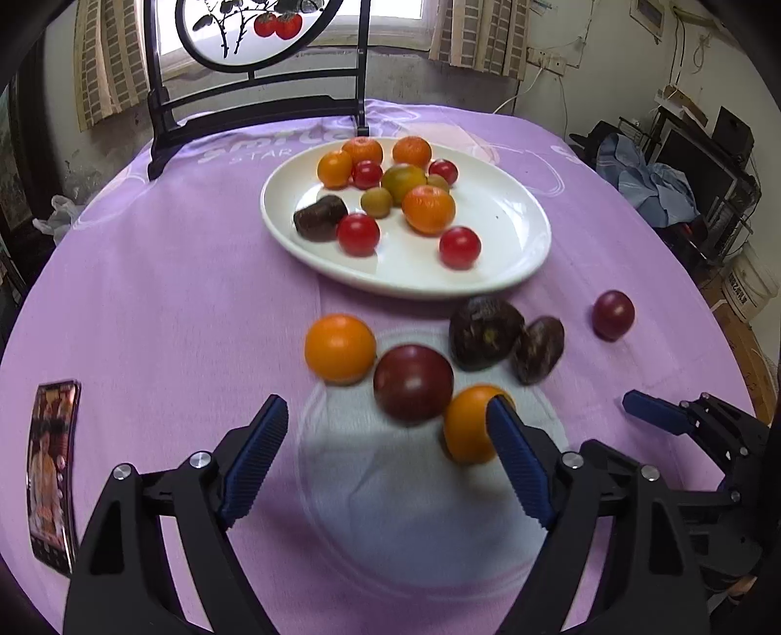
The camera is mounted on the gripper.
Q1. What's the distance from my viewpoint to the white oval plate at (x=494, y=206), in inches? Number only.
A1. 11.2

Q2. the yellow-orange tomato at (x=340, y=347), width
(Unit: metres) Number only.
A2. 0.037

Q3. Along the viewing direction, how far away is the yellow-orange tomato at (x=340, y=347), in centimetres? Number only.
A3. 14.9

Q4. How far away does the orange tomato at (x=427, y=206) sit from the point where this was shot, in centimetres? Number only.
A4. 22.1

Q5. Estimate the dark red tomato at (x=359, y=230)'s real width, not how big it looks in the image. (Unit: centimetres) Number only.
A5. 3.1

